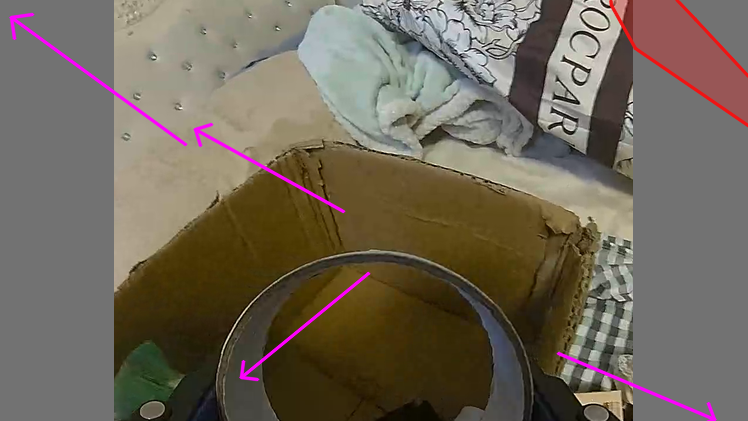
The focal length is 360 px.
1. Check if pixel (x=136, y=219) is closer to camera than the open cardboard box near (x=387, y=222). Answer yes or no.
No.
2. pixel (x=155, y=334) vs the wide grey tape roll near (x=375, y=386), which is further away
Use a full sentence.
Of pixel (x=155, y=334) and the wide grey tape roll near (x=375, y=386), the one sitting further away is the wide grey tape roll near (x=375, y=386).
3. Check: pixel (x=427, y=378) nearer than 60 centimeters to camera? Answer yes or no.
Yes.
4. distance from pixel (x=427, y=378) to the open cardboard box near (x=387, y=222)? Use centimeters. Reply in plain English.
Straight-line distance, pixel (x=427, y=378) to the open cardboard box near (x=387, y=222): 12.7 centimeters.
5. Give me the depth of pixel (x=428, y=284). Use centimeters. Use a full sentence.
The estimated depth of pixel (x=428, y=284) from the camera is 30.0 centimeters.
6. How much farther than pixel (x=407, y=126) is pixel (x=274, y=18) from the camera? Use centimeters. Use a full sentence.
The range offset of pixel (x=274, y=18) beyond pixel (x=407, y=126) is 64.2 centimeters.
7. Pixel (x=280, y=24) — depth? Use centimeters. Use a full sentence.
Pixel (x=280, y=24) has a depth from the camera of 115.1 centimeters.
